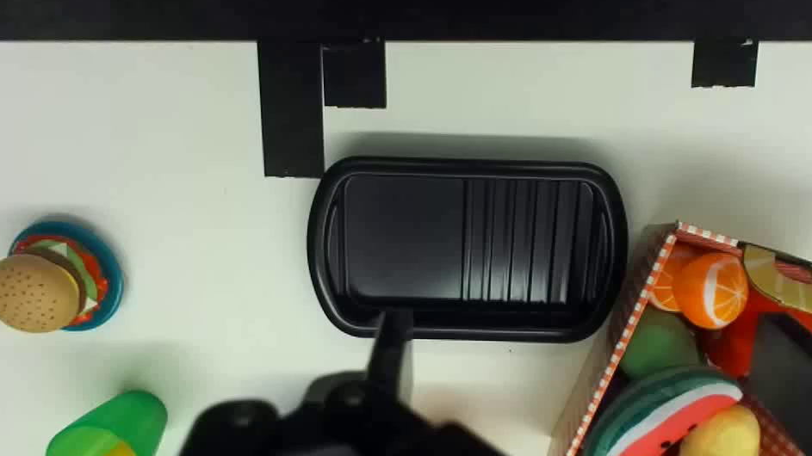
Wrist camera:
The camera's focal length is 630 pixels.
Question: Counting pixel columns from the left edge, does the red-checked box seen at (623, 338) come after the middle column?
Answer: yes

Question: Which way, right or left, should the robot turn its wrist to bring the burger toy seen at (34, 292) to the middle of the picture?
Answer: left

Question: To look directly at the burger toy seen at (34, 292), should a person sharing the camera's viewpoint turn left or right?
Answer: left

